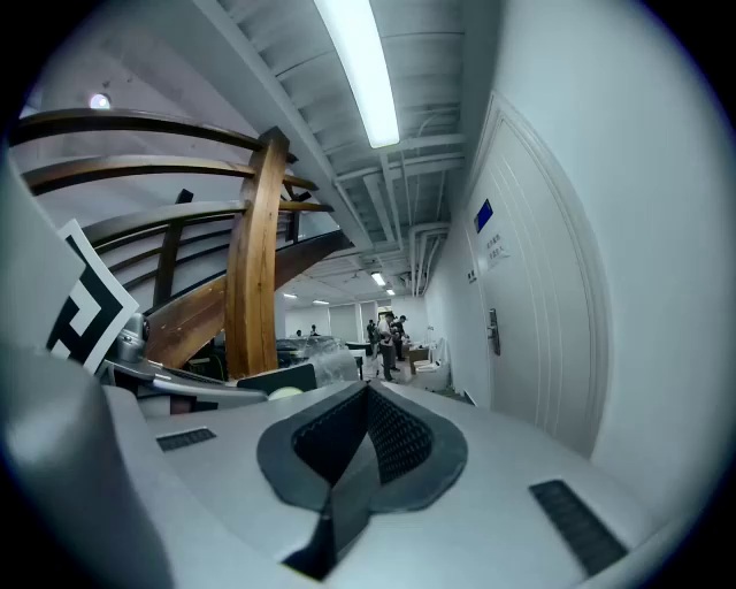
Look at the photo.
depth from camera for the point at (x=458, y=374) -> Approximately 7.7 feet.
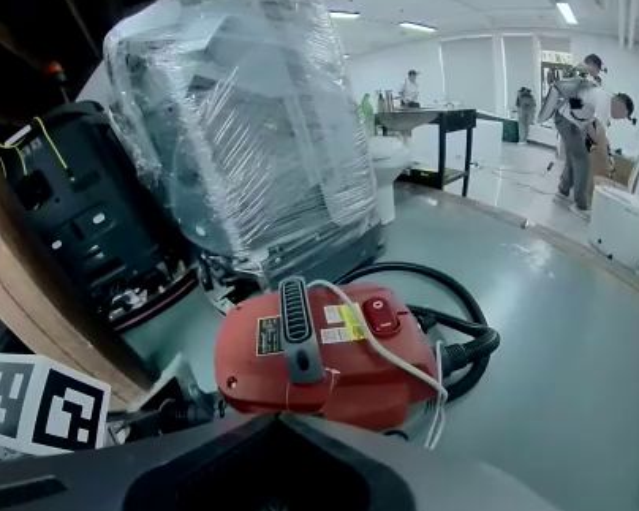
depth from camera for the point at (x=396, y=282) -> Approximately 3.1 feet.
